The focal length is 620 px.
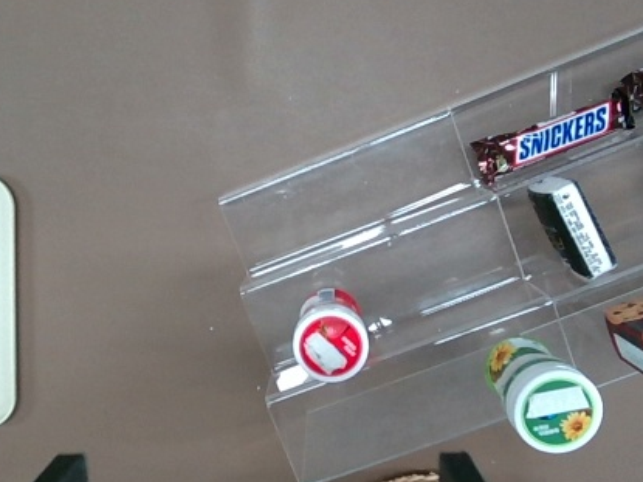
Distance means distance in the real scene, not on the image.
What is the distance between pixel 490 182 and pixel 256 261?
0.224 meters

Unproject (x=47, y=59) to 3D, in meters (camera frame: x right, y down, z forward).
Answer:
(-0.253, -0.167, 0.566)

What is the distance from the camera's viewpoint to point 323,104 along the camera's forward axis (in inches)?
22.19

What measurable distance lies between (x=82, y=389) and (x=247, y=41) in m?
0.374

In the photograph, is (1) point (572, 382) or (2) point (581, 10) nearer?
(1) point (572, 382)

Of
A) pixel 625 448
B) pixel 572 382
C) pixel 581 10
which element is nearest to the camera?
pixel 572 382

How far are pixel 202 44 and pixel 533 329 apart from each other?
0.377m

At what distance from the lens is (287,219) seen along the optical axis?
57.6 cm

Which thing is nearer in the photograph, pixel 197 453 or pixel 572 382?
pixel 572 382

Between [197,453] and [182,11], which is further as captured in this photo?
[197,453]

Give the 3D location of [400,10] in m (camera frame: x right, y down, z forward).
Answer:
(0.070, -0.205, 0.552)

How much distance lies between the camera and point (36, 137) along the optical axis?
1.890 feet

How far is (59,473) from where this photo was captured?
12.8 cm

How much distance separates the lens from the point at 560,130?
484mm

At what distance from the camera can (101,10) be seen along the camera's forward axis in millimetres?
559

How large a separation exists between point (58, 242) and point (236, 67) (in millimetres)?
240

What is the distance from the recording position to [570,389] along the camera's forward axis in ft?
1.111

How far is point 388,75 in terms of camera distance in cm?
55.9

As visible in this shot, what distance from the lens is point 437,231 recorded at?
57.5 centimetres

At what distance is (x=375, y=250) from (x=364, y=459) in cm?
18.6

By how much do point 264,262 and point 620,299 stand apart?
11.86 inches

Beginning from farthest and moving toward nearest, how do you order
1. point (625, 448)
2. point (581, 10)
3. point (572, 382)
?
point (625, 448) → point (581, 10) → point (572, 382)

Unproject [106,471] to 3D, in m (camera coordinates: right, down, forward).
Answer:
(-0.219, 0.235, 0.620)
